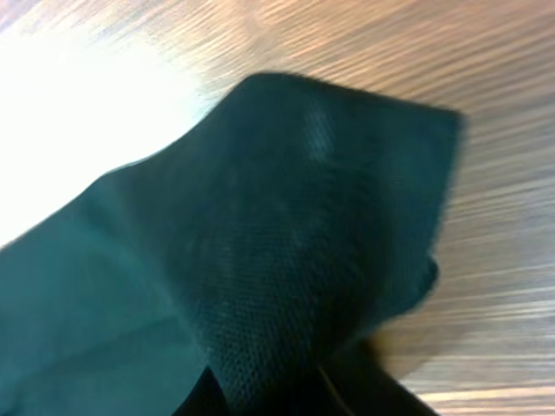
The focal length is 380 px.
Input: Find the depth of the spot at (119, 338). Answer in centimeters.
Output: approx. 23.4 centimeters
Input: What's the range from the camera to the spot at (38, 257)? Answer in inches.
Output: approx. 10.0 inches
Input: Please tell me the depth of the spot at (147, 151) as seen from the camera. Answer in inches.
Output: approx. 8.2 inches
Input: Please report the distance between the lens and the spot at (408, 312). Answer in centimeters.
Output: approx. 17.9 centimeters
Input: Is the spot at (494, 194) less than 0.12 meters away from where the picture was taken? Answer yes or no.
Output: no
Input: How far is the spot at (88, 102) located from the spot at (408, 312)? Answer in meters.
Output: approx. 0.209 meters
